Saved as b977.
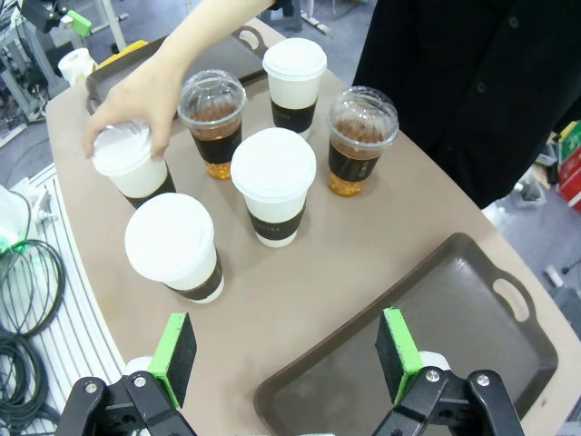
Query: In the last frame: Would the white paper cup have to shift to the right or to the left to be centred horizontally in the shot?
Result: right
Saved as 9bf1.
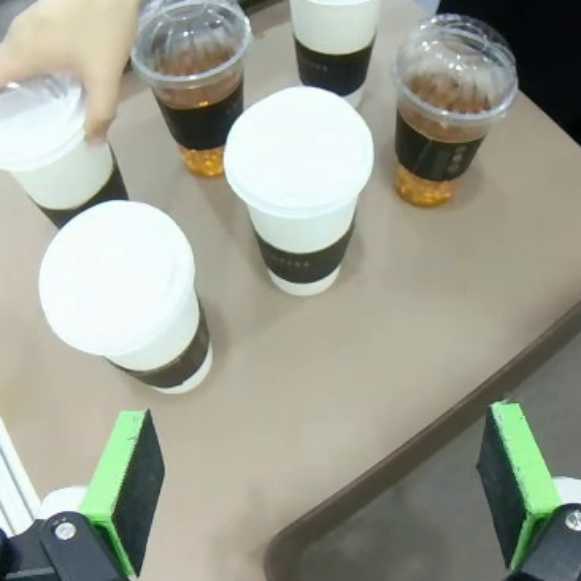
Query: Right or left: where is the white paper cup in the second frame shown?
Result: left
